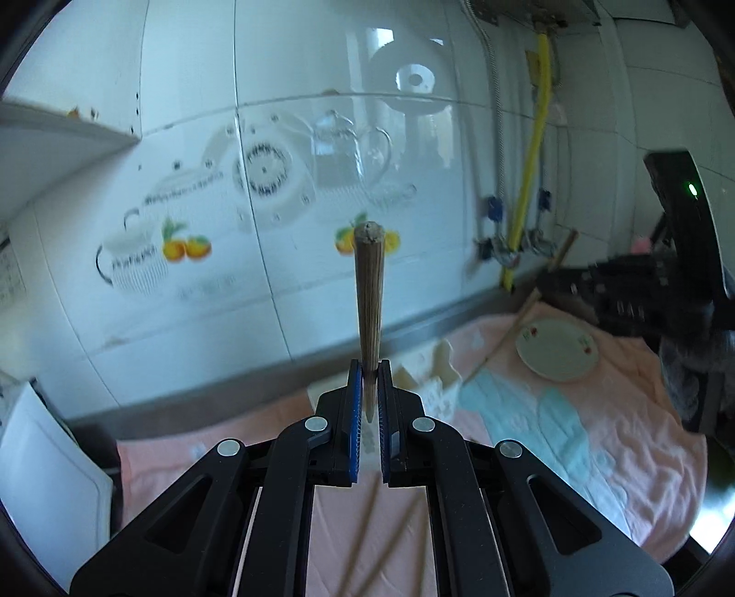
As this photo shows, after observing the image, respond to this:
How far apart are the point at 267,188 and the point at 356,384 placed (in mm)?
285

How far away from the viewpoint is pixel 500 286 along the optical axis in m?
0.550

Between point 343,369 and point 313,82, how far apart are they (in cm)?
40.9

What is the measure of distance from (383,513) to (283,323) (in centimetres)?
29.6

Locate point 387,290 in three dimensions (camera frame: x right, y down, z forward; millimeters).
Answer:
(28, -13, 440)

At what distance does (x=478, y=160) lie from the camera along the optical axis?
0.413 metres

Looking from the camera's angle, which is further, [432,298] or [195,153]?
[432,298]

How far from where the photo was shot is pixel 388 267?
1.390 ft

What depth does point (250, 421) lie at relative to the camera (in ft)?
1.240

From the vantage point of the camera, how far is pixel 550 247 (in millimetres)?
479

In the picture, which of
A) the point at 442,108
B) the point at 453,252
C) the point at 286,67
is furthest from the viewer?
the point at 453,252

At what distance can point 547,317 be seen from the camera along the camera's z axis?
0.548 m

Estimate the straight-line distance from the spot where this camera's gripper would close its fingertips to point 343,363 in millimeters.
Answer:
307

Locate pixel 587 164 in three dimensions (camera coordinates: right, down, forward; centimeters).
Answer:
(46.9, -29.0, 42.5)

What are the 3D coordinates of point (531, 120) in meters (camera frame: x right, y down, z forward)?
(0.330, -0.363, 0.424)

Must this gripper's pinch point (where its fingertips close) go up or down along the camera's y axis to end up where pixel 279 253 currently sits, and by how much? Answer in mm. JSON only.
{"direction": "up", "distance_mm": 91}

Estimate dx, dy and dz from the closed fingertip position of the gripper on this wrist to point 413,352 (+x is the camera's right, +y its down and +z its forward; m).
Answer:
(0.059, 0.038, 0.241)

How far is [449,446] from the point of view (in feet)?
0.206

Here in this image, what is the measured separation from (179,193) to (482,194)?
45.9 centimetres

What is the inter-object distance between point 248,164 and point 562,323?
653mm

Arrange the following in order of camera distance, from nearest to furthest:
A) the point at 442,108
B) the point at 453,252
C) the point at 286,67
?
the point at 286,67 → the point at 442,108 → the point at 453,252

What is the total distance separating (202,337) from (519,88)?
70.1 centimetres

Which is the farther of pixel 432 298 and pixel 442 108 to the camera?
pixel 432 298

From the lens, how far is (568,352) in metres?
0.471

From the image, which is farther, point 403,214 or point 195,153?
point 403,214

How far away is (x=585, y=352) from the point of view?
0.453 metres

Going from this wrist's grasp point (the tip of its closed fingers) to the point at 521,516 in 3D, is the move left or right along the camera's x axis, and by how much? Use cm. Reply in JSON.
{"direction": "right", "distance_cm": 3.1}
